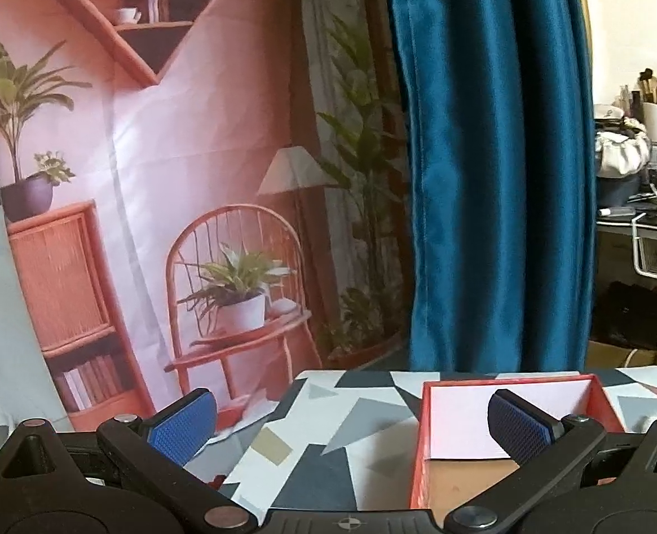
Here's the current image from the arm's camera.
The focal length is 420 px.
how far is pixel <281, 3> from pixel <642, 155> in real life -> About 96.1 cm.
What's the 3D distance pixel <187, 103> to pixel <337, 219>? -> About 53.3 cm.
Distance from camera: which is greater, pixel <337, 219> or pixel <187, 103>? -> Pixel <337, 219>.
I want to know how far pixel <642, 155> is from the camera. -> About 71.3 cm.
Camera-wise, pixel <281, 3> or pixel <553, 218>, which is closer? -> Pixel <553, 218>.
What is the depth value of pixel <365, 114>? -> About 120.7 cm.
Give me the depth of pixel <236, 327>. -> About 101.1 cm.
